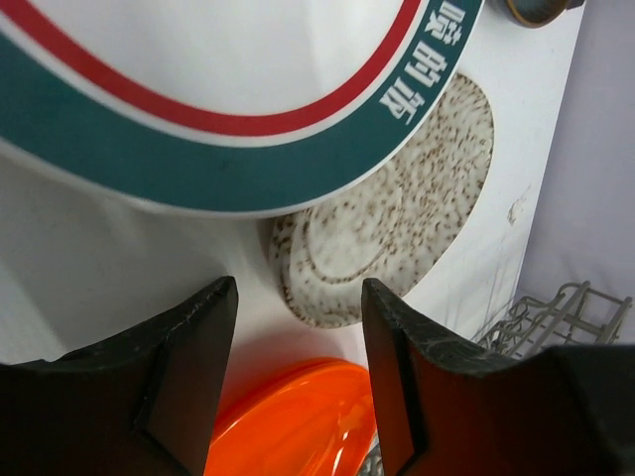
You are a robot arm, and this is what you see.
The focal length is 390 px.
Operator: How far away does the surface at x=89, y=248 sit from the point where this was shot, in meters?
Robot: 0.111 meters
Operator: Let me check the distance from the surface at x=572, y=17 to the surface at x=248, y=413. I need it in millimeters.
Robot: 337 millimeters
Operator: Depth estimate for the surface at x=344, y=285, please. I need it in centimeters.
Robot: 19.6 centimeters
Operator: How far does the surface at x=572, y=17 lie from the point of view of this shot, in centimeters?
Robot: 27.7 centimeters
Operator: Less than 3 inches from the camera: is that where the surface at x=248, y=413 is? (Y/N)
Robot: N
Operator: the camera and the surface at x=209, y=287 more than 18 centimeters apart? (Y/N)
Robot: N
